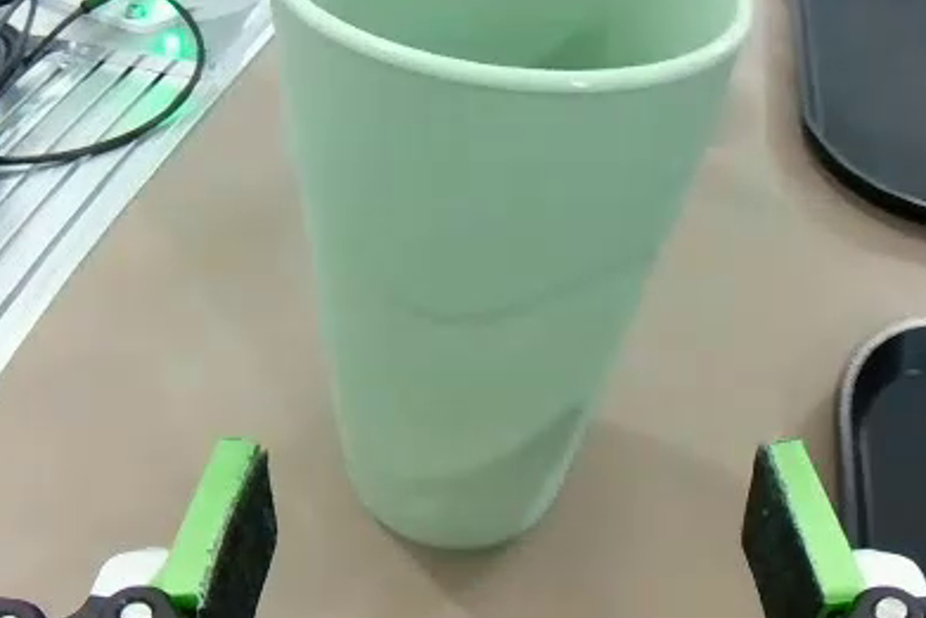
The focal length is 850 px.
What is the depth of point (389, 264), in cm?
14.7
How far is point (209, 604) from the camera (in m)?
0.092
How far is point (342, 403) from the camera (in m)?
0.201
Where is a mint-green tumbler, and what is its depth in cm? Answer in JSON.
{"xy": [524, 174], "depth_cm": 12.7}
